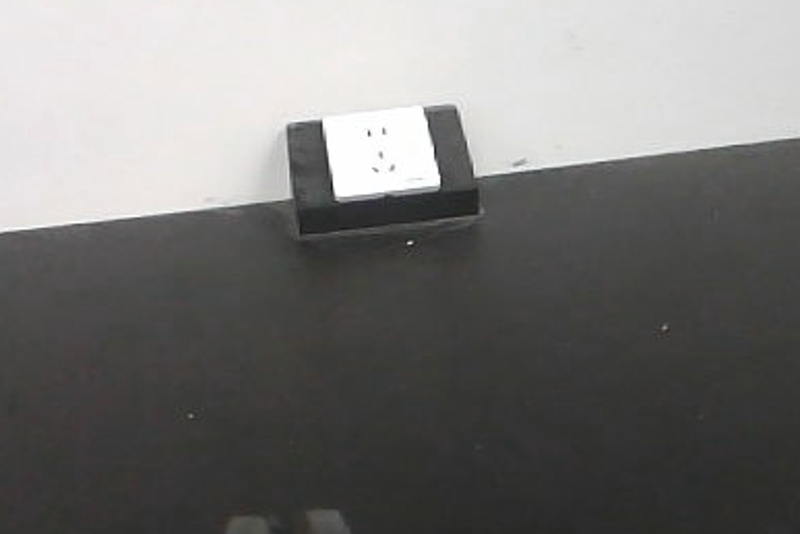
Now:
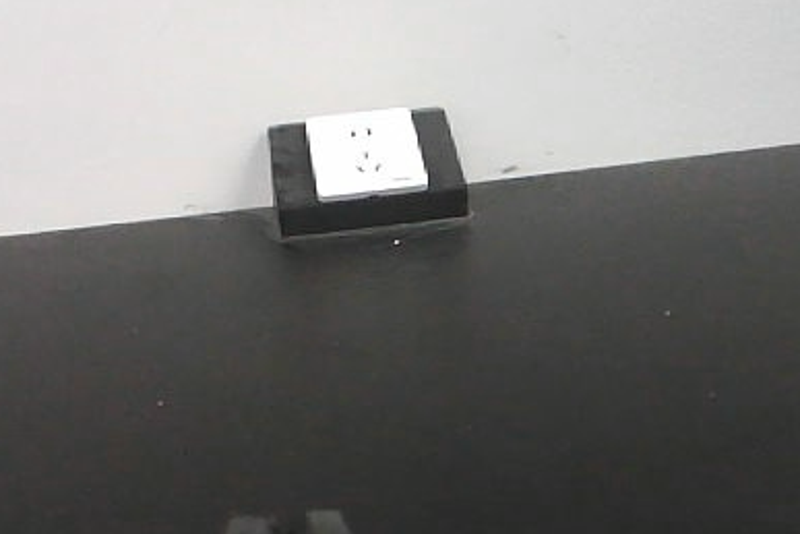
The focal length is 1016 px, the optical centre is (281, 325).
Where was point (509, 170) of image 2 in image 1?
[520, 164]
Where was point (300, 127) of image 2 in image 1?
[317, 125]
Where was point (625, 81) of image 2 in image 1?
[633, 78]
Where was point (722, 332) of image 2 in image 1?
[714, 347]
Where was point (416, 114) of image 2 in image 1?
[429, 112]
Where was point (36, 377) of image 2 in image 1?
[72, 383]
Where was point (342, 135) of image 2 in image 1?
[357, 134]
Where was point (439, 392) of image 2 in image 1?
[448, 406]
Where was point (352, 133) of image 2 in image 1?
[368, 132]
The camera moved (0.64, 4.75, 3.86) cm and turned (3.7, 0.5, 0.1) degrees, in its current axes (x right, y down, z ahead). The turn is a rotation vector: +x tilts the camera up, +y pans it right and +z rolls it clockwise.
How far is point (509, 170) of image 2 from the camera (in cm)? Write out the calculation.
In image 1: (520, 164)
Lens distortion: small
With the camera's turn undone = (520, 164) rotated by (-3.7, -0.5, -0.1) degrees = (509, 231)
Disparity in y = 231 - 170 = 61 px
Pixels from centre = 231 - 325 = -94 px
Depth = (focal length * move down - pixels from centre * move ahead) / disparity = (1016 * 4.75 - (-94) * 3.86) / 61 = (4826 - (-362.84)) / 61 = 5188.84 / 61 = 85.1 cm
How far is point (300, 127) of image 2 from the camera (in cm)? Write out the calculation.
In image 1: (317, 125)
Lens distortion: small
With the camera's turn undone = (317, 125) rotated by (-3.7, -0.5, -0.1) degrees = (308, 192)
Disparity in y = 192 - 127 = 65 px
Pixels from centre = 192 - 325 = -133 px
Depth = (focal length * move down - pixels from centre * move ahead) / disparity = (1016 * 4.75 - (-133) * 3.86) / 65 = (4826 - (-513.38)) / 65 = 5339.38 / 65 = 82.1 cm
